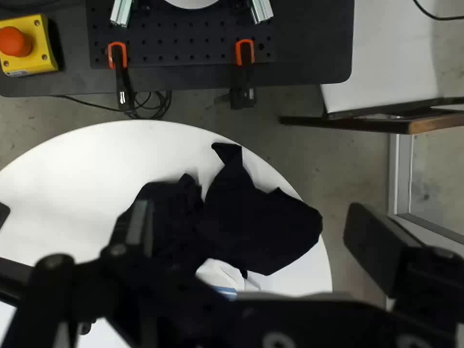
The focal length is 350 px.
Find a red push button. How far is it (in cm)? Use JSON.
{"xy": [13, 41], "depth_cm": 50.0}
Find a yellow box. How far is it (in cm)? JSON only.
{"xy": [37, 53], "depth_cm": 52.8}
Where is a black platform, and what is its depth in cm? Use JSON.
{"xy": [184, 77], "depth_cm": 59.5}
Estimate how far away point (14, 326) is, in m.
0.08
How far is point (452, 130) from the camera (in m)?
1.41
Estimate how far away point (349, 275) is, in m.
1.58
